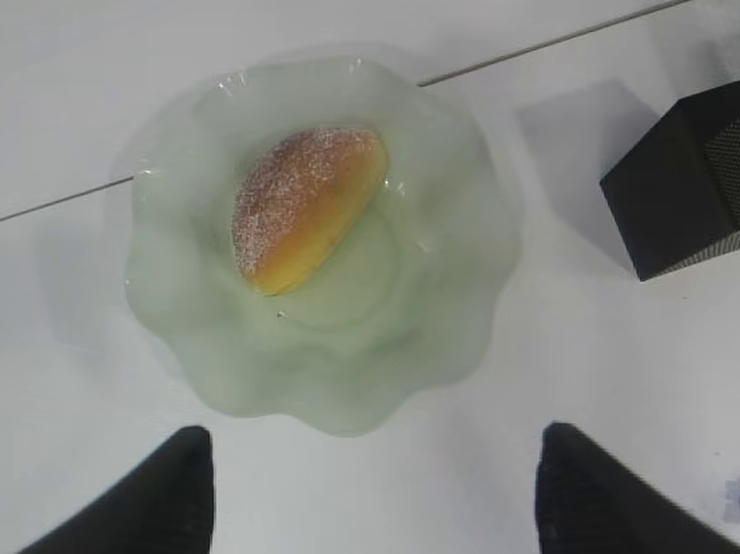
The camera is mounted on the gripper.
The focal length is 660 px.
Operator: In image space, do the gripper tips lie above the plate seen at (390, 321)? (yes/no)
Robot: no
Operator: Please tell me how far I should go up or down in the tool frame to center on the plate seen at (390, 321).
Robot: down 87 mm
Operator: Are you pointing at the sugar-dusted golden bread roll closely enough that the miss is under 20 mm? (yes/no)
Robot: no
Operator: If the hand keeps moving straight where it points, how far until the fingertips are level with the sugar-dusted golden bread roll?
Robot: 254 mm
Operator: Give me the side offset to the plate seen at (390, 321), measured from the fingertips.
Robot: right 13 mm
